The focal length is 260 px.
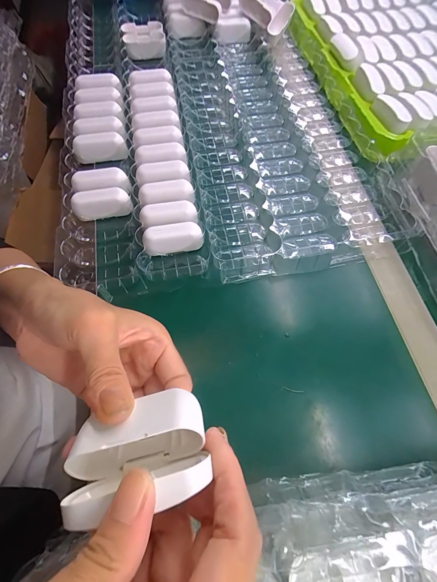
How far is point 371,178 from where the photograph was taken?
34.6cm

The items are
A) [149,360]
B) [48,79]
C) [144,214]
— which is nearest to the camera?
[149,360]

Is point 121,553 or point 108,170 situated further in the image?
point 108,170

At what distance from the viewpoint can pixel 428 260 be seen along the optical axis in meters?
0.315

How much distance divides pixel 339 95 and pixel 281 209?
8.14 inches

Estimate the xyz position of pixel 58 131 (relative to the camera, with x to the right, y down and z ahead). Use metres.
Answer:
(-0.489, -0.488, 0.808)

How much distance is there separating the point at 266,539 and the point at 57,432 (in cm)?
22.3

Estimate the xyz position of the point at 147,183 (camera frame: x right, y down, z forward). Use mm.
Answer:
(-81, -123, 302)

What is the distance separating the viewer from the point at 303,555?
0.161 metres

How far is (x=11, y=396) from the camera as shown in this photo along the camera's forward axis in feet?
0.860

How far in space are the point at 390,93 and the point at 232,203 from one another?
0.278 metres

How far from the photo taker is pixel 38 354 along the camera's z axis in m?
0.176

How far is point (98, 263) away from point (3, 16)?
1.142 m

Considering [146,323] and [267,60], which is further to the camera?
[267,60]

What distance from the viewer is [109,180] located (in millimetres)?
306

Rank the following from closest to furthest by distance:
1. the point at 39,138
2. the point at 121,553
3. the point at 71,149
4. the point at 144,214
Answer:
the point at 121,553
the point at 144,214
the point at 71,149
the point at 39,138

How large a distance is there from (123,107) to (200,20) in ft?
0.780

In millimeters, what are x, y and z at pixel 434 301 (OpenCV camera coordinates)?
(242, 12, 297)

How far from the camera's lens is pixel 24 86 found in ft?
2.753

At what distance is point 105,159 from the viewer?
337 mm

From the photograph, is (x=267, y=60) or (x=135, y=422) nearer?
(x=135, y=422)

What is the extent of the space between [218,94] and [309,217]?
10.34 inches

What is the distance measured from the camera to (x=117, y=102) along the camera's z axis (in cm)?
36.4
